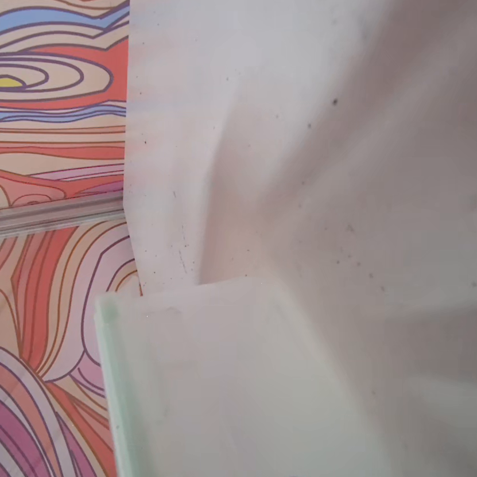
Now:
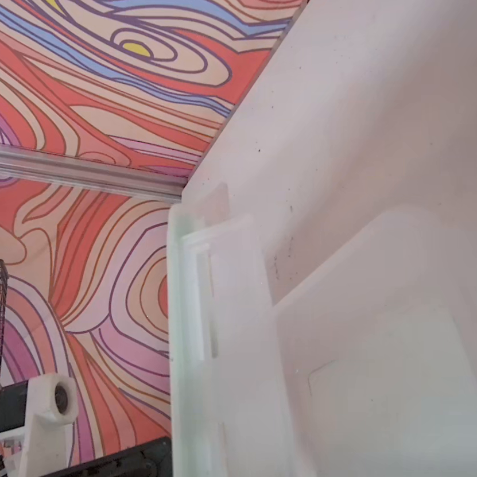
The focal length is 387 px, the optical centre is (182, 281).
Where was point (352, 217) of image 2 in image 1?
[211, 189]
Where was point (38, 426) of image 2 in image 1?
moved
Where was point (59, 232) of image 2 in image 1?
[15, 284]
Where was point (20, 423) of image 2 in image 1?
moved
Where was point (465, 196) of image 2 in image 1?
[267, 132]
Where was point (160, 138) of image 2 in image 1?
[79, 160]
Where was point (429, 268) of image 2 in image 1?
[266, 228]
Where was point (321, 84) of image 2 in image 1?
[160, 53]
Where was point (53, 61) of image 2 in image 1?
out of view
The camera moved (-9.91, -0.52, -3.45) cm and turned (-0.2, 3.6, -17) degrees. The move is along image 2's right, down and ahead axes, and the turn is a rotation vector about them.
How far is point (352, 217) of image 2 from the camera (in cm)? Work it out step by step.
Match in image 1: (211, 189)
Lens distortion: small, but non-square pixels can throw off triangulation
Depth by eye ≈ 26.3 cm
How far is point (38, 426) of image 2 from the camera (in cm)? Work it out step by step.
Match in image 1: it moved, so can't triangulate
Depth by eye ≈ 26.2 cm
